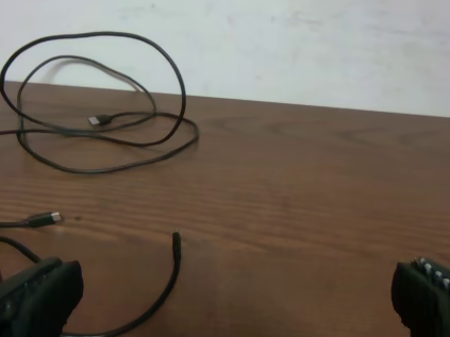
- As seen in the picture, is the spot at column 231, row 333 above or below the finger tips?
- In the picture, the spot at column 231, row 333 is below the finger tips.
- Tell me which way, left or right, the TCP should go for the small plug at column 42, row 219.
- Pretty sure it's left.
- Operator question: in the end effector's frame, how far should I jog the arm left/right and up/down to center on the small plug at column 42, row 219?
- Move the gripper 0.186 metres left and 0.124 metres down.
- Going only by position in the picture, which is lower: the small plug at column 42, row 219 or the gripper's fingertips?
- The gripper's fingertips are lower in the picture.
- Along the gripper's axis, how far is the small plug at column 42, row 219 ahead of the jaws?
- It's 0.193 metres.
